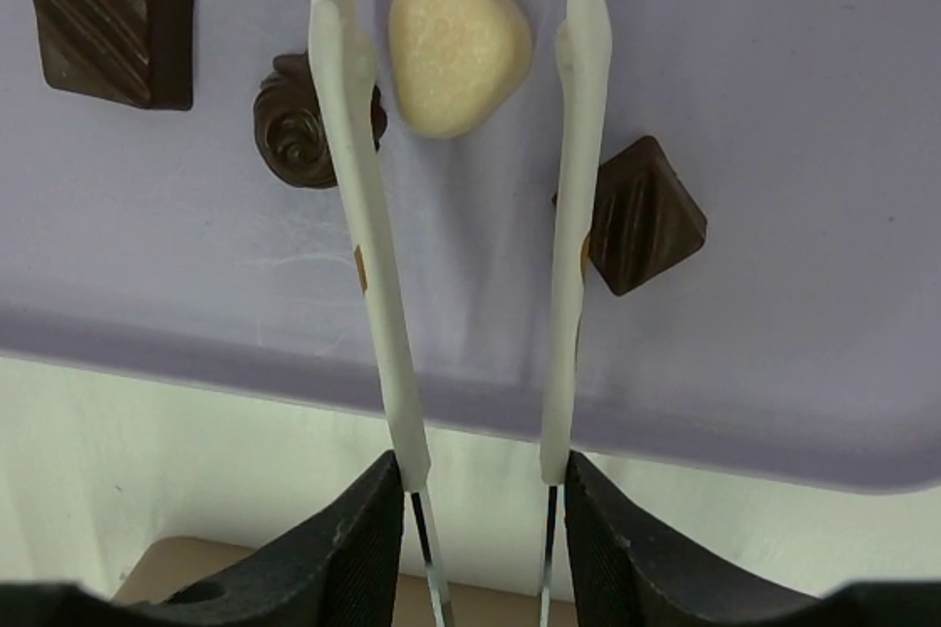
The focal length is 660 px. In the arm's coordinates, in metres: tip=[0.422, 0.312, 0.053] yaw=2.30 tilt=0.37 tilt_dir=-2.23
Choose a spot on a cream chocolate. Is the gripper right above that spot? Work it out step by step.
Cream chocolate: pixel (458, 31)
Spot straight below the gripper: (493, 384)
Offset right in the image ≈ -0.005 m
Offset up in the image ≈ 0.088 m
Image right, in the arm's axes = (cos(yaw), sin(yaw)) = (cos(2.30), sin(2.30)) = (-0.666, 0.746)
Image up, in the arm's axes = (-sin(yaw), cos(yaw)) = (-0.746, -0.666)
Move = offset right × image right + offset up × image up = -0.005 × (-0.666, 0.746) + 0.088 × (-0.746, -0.666) = (-0.062, -0.062) m
Goal = tip + move = (0.422, 0.312) + (-0.062, -0.062) = (0.360, 0.250) m
Distance to move = √((-0.062)² + (-0.062)²) = 0.088 m
Lined up (within 0.02 m)? 0.088 ≥ 0.02, so no
